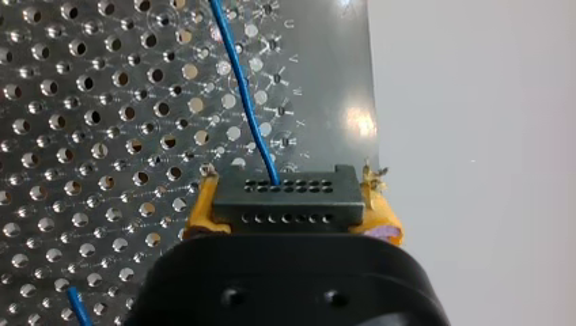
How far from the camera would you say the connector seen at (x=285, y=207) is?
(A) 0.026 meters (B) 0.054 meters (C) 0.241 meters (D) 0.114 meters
(D) 0.114 meters
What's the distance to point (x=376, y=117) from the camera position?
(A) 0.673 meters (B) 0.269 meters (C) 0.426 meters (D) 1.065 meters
(B) 0.269 meters
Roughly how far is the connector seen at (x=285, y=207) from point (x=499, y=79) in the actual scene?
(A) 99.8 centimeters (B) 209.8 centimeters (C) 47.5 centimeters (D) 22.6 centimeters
(D) 22.6 centimeters
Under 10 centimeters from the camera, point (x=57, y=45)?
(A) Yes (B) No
(B) No
